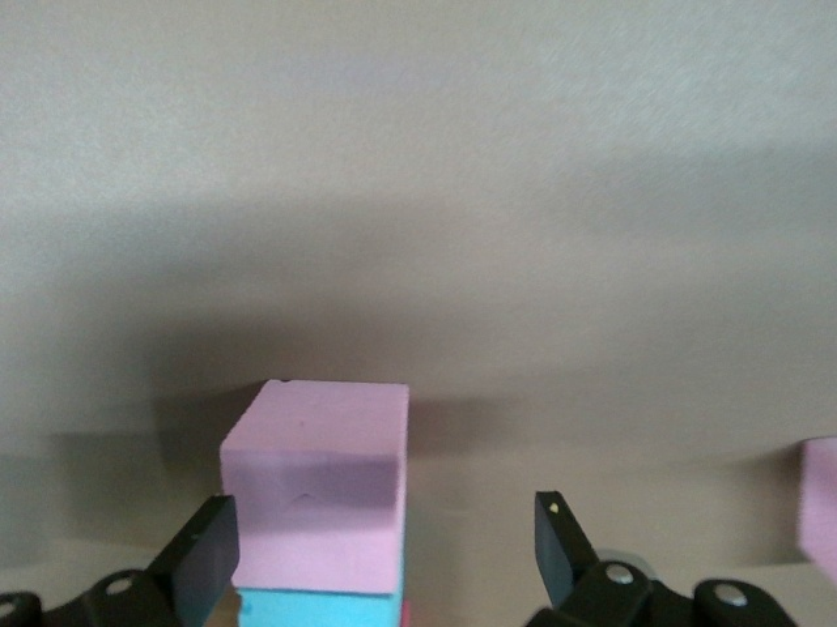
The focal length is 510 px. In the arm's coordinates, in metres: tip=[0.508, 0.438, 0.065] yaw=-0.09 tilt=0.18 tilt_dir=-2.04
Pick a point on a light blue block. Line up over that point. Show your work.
Light blue block: at (266, 608)
Going straight down, the gripper lands at: (390, 487)
Error right in the image ≈ -0.047 m
Error up in the image ≈ -0.053 m
Image right, in the arm's axes = (cos(yaw), sin(yaw)) = (cos(-0.09), sin(-0.09)) = (0.996, -0.090)
Image up, in the arm's axes = (-sin(yaw), cos(yaw)) = (0.090, 0.996)
Move = error right × image right + error up × image up = -0.047 × (0.996, -0.090) + (-0.053) × (0.090, 0.996) = (-0.052, -0.049) m
New position = tip + move = (0.508, 0.438) + (-0.052, -0.049) = (0.456, 0.389) m
Length of the move = √((-0.052)² + (-0.049)²) = 0.071 m
Already lined up (within 0.02 m)? 0.071 ≥ 0.02, so no
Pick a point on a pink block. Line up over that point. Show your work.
Pink block: at (315, 453)
Going straight down, the gripper lands at: (390, 487)
Error right in the image ≈ -0.024 m
Error up in the image ≈ 0.013 m
Image right, in the arm's axes = (cos(yaw), sin(yaw)) = (cos(-0.09), sin(-0.09)) = (0.996, -0.090)
Image up, in the arm's axes = (-sin(yaw), cos(yaw)) = (0.090, 0.996)
Move = error right × image right + error up × image up = -0.024 × (0.996, -0.090) + 0.013 × (0.090, 0.996) = (-0.023, 0.015) m
New position = tip + move = (0.508, 0.438) + (-0.023, 0.015) = (0.485, 0.453) m
Length of the move = √((-0.023)² + 0.015²) = 0.027 m
Already lined up (within 0.02 m)? 0.027 ≥ 0.02, so no
